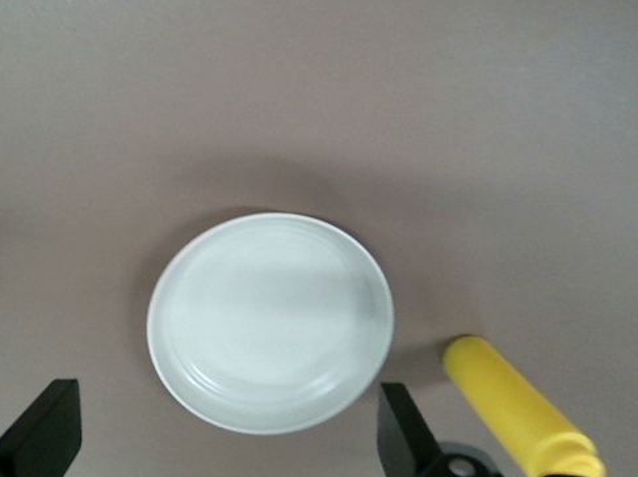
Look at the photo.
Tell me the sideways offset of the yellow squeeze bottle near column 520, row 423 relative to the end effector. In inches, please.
Should be 7.6 inches to the right.
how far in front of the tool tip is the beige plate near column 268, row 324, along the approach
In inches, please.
The beige plate near column 268, row 324 is 10.2 inches ahead.
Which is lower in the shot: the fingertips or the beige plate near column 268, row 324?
In the shot, the fingertips appear lower than the beige plate near column 268, row 324.
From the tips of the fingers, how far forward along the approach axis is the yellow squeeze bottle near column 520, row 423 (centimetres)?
Approx. 18.1 centimetres.
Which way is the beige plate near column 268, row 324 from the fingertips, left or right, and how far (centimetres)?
About 1.3 centimetres to the right, I think.
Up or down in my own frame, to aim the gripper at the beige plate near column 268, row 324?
Go down.
